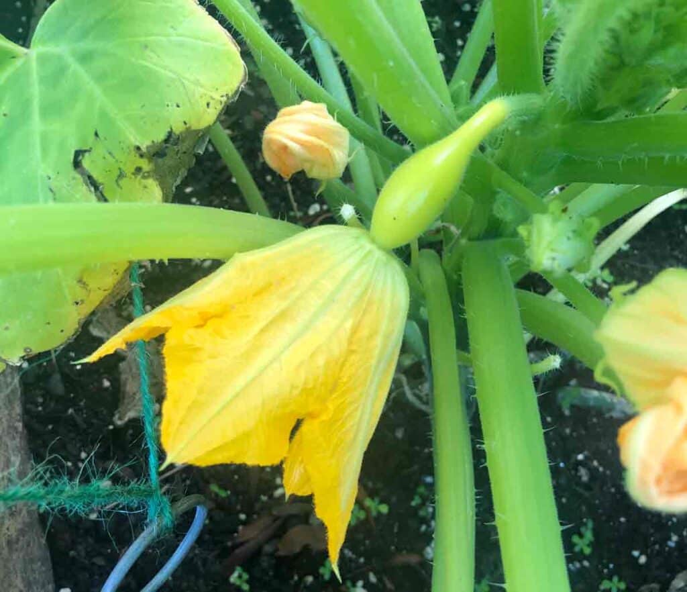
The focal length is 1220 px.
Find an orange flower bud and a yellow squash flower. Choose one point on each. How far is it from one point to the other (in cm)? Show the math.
Orange flower bud: at (306, 142), depth ≈ 52.9 cm
Yellow squash flower: at (284, 363), depth ≈ 45.6 cm
Difference across the image ≈ 9.2 cm
Depth difference = 52.9 − 45.6 = 7.3 cm
Distance = √(difference across the image² + depth difference²) = √(9.2² + 7.3²) = 11.7 cm
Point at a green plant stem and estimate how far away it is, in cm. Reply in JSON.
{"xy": [512, 430], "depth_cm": 48.2}
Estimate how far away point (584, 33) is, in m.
0.447
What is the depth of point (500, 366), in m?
0.501
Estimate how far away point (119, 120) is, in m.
0.558
